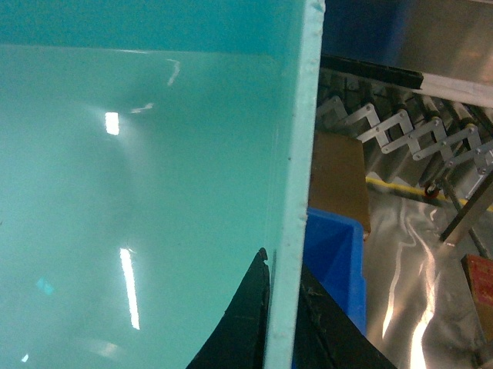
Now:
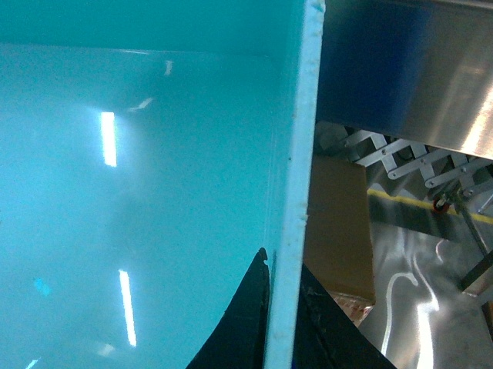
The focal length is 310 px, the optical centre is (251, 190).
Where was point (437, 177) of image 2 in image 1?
[422, 151]
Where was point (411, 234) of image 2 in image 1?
[405, 202]
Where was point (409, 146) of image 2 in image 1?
[398, 124]
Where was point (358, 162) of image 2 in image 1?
[356, 138]
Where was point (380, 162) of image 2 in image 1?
[374, 139]
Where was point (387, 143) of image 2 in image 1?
[380, 121]
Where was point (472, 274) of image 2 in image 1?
[452, 227]
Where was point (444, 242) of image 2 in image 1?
[430, 207]
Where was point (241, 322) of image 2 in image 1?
on the gripper
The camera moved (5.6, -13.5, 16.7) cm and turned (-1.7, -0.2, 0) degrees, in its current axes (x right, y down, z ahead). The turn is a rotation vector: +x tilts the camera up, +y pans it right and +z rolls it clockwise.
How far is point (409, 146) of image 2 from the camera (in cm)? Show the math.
Same point in image 1: (398, 124)
Lens distortion: small
Corrected for the turn = (398, 124) rotated by (1.7, 0.2, 0) degrees = (400, 114)
Shift in y = 114 - 146 = -32 px
Pixels from centre = 114 - 190 = -76 px
Depth = (focal length * move down - pixels from centre * move ahead) / shift = (310 * (-13.5) - (-76) * 16.7) / (-32) = (-4185 - (-1269.2)) / (-32) = -2915.8 / (-32) = 91.1 cm
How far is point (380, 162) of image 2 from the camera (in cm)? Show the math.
Same point in image 1: (374, 139)
Lens distortion: small
Corrected for the turn = (374, 139) rotated by (1.7, 0.2, 0) degrees = (376, 129)
Shift in y = 129 - 162 = -33 px
Pixels from centre = 129 - 190 = -61 px
Depth = (focal length * move down - pixels from centre * move ahead) / shift = (310 * (-13.5) - (-61) * 16.7) / (-33) = (-4185 - (-1018.7)) / (-33) = -3166.3 / (-33) = 95.9 cm
